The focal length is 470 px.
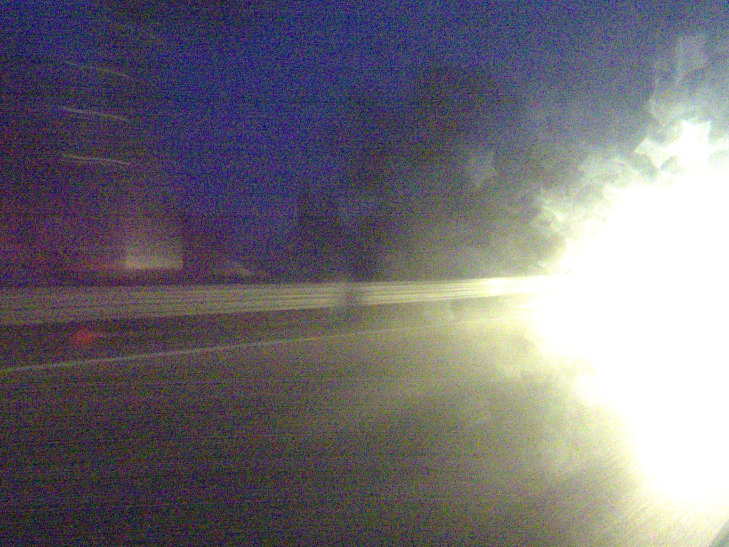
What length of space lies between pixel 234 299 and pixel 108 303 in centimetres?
291

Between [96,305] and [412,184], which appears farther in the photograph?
[412,184]

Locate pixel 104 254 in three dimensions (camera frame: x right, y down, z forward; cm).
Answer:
(-681, -47, 1265)

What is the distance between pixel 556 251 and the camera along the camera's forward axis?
30726 millimetres

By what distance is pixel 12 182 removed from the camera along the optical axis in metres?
22.7

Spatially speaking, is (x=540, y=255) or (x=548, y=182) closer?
(x=540, y=255)

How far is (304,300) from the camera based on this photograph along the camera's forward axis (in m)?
14.0

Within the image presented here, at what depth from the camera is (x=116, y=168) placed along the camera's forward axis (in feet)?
41.5

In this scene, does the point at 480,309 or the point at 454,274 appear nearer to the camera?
the point at 480,309

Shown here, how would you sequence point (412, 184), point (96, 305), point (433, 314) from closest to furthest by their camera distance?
point (96, 305)
point (433, 314)
point (412, 184)

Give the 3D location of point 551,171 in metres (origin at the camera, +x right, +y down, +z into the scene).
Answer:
(12.78, -6.73, 31.20)

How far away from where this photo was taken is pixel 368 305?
51.4ft

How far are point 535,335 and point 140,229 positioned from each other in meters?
10.6

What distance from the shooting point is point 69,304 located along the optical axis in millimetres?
10484

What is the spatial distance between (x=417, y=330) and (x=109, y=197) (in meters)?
8.72

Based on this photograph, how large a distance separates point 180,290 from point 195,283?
0.41 meters

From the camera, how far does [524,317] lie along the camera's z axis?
14.5m

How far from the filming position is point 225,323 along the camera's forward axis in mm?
12504

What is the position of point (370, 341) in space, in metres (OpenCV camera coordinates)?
(0.14, 1.36, 9.62)

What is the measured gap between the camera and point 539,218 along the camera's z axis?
29932 mm

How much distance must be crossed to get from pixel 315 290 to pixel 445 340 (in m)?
5.53

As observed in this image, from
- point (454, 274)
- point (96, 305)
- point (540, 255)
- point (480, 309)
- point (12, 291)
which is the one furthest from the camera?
point (540, 255)

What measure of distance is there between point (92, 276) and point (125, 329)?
246 centimetres
